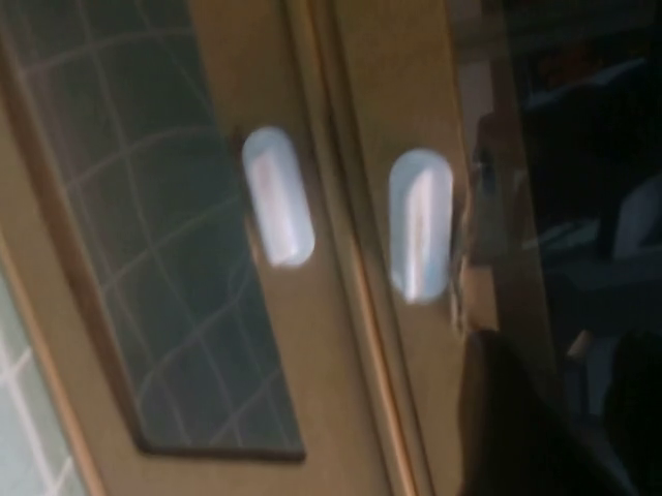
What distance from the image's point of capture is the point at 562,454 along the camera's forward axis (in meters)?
0.066

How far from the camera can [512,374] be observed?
0.092 metres

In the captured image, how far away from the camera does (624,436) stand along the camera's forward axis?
0.112 meters

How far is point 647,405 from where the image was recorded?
0.342 feet

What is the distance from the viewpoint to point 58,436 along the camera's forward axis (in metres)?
0.253

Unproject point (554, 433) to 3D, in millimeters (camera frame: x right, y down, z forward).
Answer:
(27, 21, 73)

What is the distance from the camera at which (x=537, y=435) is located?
0.072m

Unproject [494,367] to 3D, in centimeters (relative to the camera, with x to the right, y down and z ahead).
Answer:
(2.6, 1.7, 9.5)

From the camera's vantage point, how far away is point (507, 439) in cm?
7.1

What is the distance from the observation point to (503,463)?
0.064 meters

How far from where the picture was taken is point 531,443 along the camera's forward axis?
70 millimetres

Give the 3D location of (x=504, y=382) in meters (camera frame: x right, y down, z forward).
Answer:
(0.026, 0.018, 0.089)
